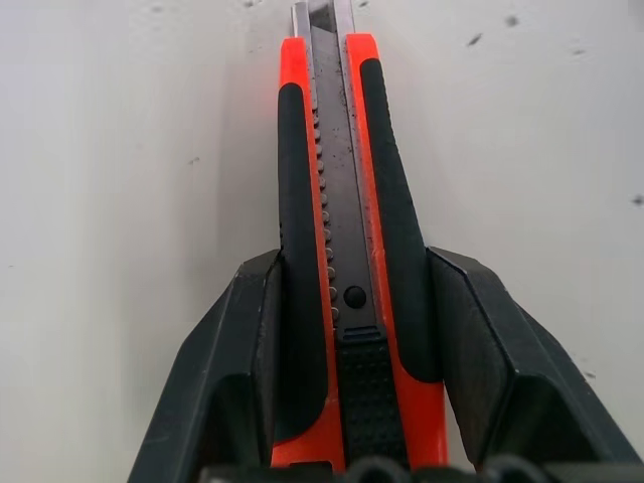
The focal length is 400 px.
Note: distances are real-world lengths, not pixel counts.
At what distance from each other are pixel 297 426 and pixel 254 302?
27 millimetres

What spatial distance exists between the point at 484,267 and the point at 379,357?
28 millimetres

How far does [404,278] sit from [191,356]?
1.78 inches

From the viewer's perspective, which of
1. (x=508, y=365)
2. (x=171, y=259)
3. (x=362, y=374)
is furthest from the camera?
(x=171, y=259)

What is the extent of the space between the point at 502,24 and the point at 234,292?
0.120m

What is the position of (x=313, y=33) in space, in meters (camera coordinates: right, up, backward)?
(-0.002, 0.062, -0.116)

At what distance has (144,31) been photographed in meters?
0.123

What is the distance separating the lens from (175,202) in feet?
0.348

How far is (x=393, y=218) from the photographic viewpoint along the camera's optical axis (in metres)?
0.090

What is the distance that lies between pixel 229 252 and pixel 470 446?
0.225 feet

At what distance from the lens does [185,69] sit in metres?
0.119

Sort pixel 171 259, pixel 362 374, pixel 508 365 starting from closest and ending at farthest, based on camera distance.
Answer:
pixel 508 365
pixel 362 374
pixel 171 259

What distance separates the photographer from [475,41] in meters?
0.121

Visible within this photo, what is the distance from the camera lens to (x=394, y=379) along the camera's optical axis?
0.080 meters

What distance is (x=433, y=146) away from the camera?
108 mm

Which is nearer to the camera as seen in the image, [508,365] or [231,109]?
[508,365]

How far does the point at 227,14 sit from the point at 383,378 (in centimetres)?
11.9

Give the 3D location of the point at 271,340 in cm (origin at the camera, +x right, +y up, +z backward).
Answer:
(-0.9, -1.7, -7.1)

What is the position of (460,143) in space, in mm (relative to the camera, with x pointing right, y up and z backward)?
(38, 28, -109)

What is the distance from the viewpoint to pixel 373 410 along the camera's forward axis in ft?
0.256

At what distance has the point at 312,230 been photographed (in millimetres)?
89

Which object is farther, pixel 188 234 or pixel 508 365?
pixel 188 234
